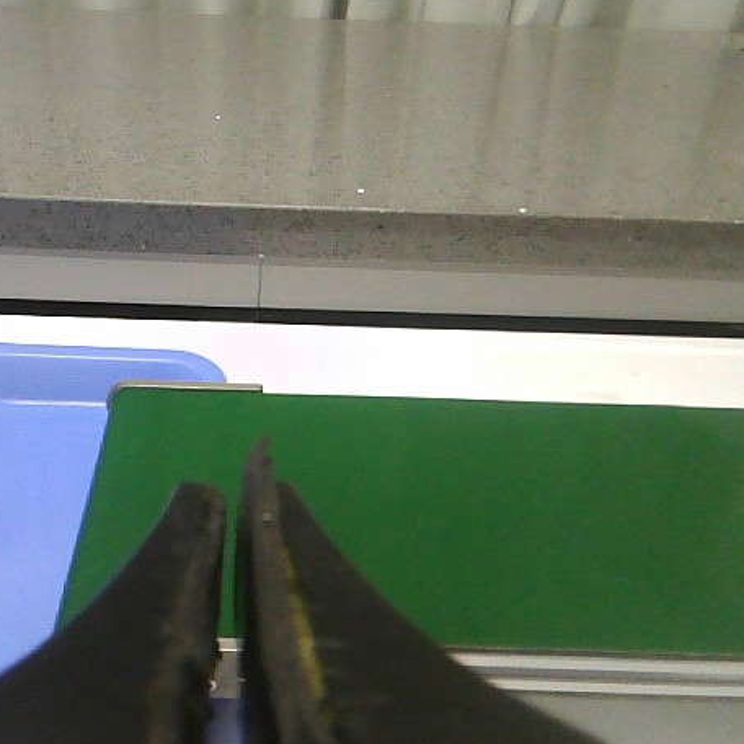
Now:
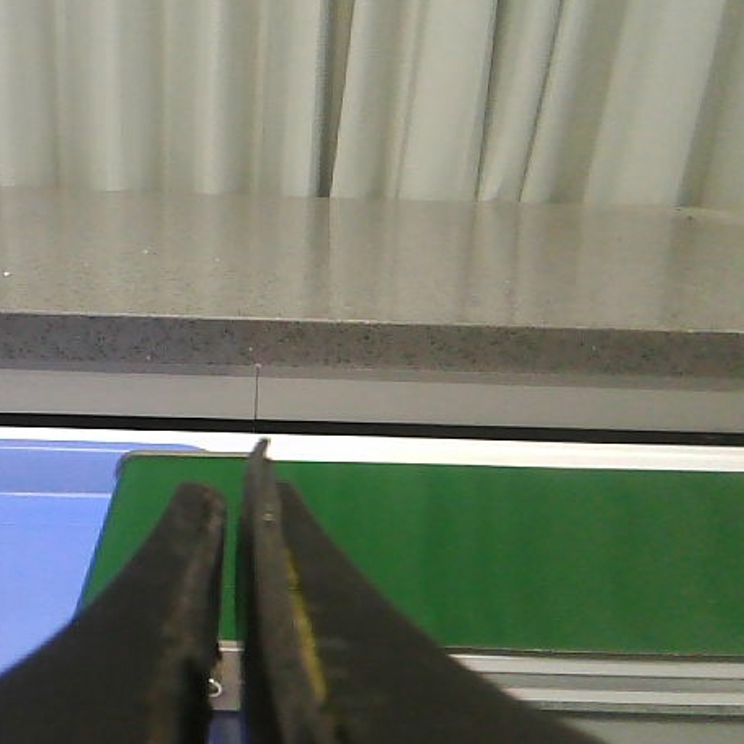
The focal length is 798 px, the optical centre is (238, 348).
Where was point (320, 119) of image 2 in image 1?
out of view
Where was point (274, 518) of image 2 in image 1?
on the gripper
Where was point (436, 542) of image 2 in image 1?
[444, 504]
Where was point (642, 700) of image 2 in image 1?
[647, 692]
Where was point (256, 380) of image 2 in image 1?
[259, 269]
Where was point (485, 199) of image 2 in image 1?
[519, 23]
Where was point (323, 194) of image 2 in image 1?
[339, 15]
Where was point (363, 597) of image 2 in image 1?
on the gripper
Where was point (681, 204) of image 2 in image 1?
[735, 30]
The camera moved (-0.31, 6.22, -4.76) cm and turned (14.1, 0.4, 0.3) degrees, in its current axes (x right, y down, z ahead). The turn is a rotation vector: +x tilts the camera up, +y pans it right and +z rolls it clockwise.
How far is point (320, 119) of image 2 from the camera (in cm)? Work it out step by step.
In image 1: out of view, so can't triangulate
Depth ≈ 114.6 cm
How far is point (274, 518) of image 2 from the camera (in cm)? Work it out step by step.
In image 1: it moves with the camera, so can't triangulate
Depth ≈ 10.1 cm
